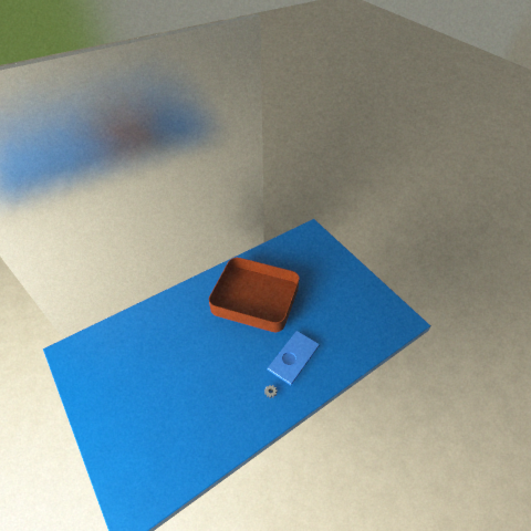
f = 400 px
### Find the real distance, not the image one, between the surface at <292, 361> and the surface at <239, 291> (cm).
26.9

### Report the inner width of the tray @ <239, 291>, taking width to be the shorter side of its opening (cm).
18.1

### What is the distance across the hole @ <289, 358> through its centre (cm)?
3.6

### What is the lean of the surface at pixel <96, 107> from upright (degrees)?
0

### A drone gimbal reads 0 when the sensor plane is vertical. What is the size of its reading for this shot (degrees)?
49

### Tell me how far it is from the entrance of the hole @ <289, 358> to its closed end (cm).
0.6

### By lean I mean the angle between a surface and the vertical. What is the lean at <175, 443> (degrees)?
90

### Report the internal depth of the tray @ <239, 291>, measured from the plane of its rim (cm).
4.5

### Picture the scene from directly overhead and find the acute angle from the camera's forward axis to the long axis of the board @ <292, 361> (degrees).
37

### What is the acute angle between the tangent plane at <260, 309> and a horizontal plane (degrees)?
0

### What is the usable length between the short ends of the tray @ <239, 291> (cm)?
21.4

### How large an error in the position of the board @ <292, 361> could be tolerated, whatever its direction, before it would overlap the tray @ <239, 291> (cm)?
3.5

